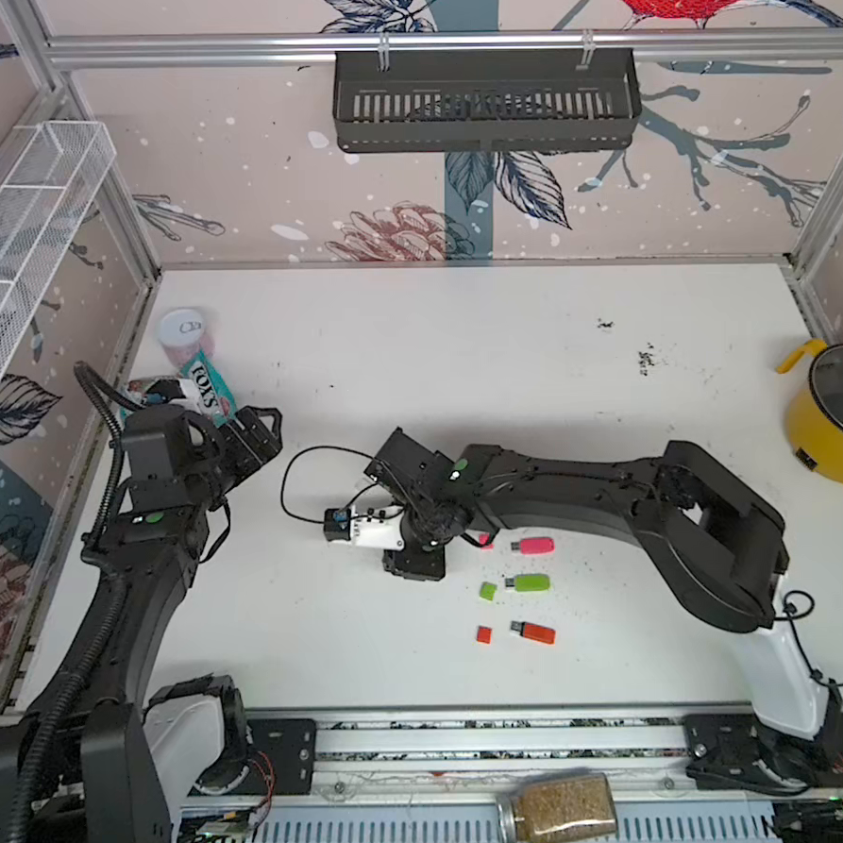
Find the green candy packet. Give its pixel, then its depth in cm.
(223, 392), 103.6 cm
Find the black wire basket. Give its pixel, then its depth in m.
(459, 99), 1.081 m
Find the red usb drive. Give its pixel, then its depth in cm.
(520, 627), 83.3 cm
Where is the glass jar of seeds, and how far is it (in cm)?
(559, 808), 67.7 cm
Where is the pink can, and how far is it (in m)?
(184, 334), 1.075 m
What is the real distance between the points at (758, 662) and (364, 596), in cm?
46.9
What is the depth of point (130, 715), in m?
0.418
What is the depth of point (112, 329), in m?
1.188
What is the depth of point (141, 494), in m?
0.652
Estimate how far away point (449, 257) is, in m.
1.269
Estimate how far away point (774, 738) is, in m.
0.658
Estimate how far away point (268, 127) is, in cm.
107.4
